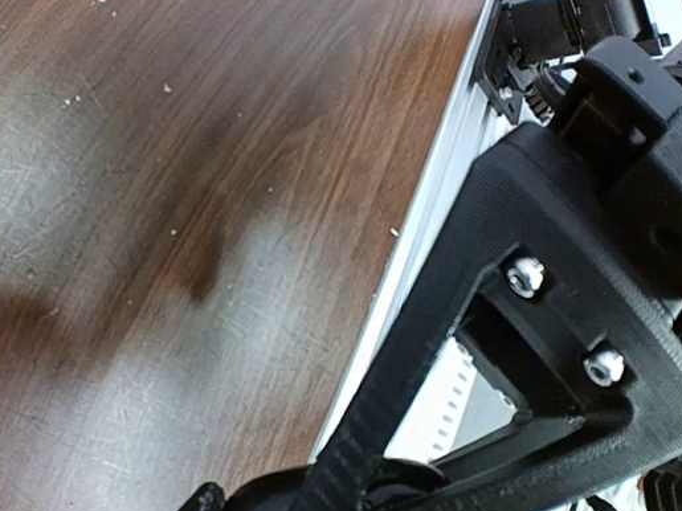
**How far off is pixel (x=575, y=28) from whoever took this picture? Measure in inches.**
About 12.1 inches.

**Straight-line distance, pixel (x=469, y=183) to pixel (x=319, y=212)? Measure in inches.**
About 6.3 inches.

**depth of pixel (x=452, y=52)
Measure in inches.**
About 12.4 inches.

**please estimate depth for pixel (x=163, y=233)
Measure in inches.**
About 6.7 inches.

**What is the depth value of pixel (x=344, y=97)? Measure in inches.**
About 9.4 inches.

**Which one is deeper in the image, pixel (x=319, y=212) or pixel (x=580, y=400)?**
Pixel (x=319, y=212).

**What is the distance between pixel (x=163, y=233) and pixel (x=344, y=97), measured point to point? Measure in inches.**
About 5.0 inches.

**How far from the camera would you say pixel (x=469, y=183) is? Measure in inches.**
About 2.7 inches.

